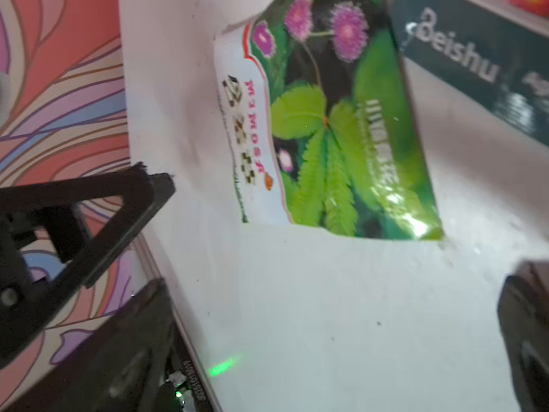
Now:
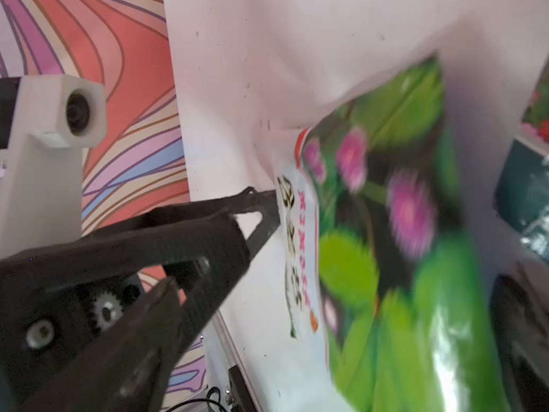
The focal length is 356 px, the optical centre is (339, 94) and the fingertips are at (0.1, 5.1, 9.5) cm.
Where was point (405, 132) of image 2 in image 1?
out of view
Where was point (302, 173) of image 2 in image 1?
[250, 60]
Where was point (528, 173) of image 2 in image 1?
out of view
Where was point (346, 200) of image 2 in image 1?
[293, 58]
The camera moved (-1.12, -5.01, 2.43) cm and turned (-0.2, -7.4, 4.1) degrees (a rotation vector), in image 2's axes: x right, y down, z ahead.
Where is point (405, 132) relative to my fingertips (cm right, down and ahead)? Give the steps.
Same point in image 1: out of view, so can't triangulate
Depth by eye ≈ 9.8 cm
Right of the camera = (x - centre x) * depth / focal length = (405 - 339) * 9.8 / 356 = 1.8 cm
Down from the camera = (y - centre y) * depth / focal length = (132 - 94) * 9.8 / 356 = 1.0 cm
From the fingertips = (right, down, depth) - fingertips = (1.8, 1.0, 9.8) - (0.1, 5.1, 9.5) = (1.7, -4.1, 0.3) cm
Between the fingers? no
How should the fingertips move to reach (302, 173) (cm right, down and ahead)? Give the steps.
Same point in image 1: (250, 60)
Lens distortion: small
Corrected for the turn = (250, 60) rotated by (0.2, 7.4, -4.1) degrees = (295, 64)
Parallax in y = 64 - 173 = -109 px
Pixels from centre = 64 - 94 = -30 px
Depth = (focal length * move down - pixels from centre * move ahead) / parallax = (356 * (-5.01) - (-30) * 2.43) / (-109) = (-1783.56 - (-72.9)) / (-109) = -1710.66 / (-109) = 15.7 cm
Right of the camera ≈ -1.6 cm
Down from the camera ≈ 3.3 cm
From the fingertips = (right, down, depth) - fingertips = (-1.6, 3.3, 15.7) - (0.1, 5.1, 9.5) = (-1.7, -1.8, 6.2) cm
Between the fingers? no
